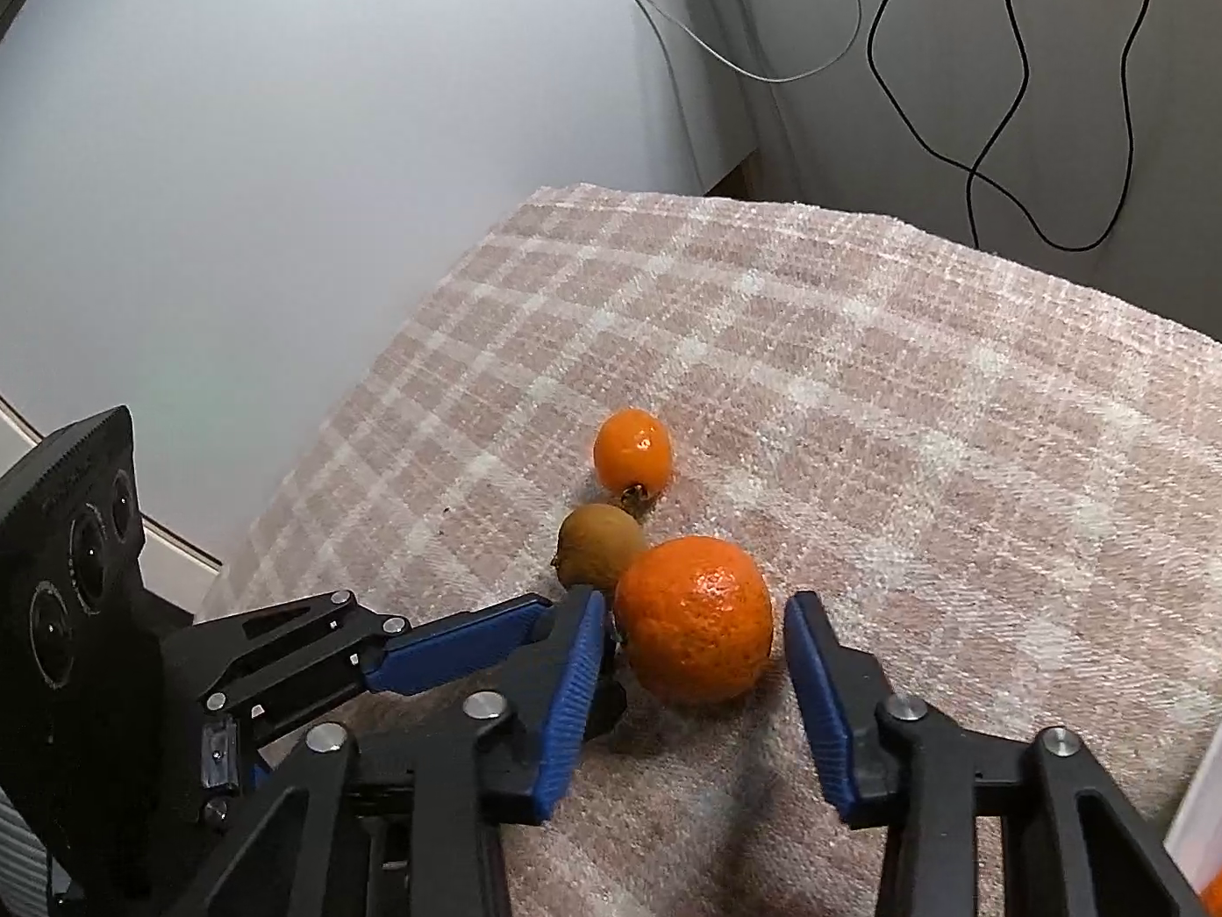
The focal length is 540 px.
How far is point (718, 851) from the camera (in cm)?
10.8
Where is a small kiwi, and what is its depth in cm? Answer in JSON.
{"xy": [598, 540], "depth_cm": 14.3}
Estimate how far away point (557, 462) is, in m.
0.190
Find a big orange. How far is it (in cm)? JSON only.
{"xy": [691, 603], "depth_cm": 10.8}
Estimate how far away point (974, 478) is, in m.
0.136
